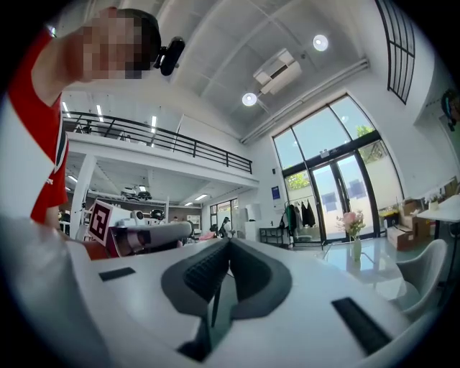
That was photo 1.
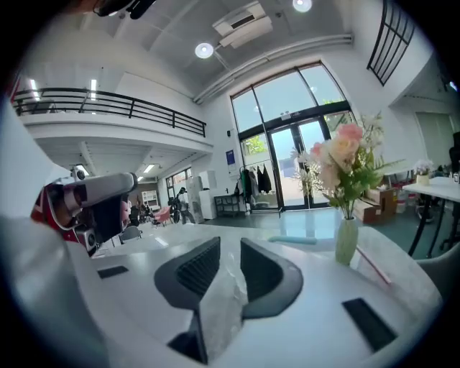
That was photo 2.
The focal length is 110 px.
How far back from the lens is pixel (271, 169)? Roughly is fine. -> ~3.0 meters
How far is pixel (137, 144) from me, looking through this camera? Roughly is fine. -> ~2.1 meters
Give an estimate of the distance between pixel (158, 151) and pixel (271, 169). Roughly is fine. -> ~3.7 meters
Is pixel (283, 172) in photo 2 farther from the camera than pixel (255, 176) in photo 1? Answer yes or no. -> No
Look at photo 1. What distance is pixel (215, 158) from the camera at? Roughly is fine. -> ~4.0 meters
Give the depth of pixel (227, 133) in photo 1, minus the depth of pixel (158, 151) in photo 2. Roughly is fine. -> 1.5 meters
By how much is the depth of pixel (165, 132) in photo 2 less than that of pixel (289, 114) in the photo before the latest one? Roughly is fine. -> 1.1 meters
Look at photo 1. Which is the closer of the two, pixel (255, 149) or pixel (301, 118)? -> Pixel (301, 118)
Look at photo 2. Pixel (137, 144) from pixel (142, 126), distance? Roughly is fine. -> ~0.4 meters
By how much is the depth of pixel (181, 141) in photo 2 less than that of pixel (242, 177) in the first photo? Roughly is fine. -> 1.1 meters
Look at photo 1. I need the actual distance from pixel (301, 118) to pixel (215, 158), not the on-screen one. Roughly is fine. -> ~3.7 meters
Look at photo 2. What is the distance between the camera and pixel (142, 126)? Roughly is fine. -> ~1.9 meters
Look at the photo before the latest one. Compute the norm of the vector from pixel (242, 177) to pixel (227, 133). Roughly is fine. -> ~2.3 meters
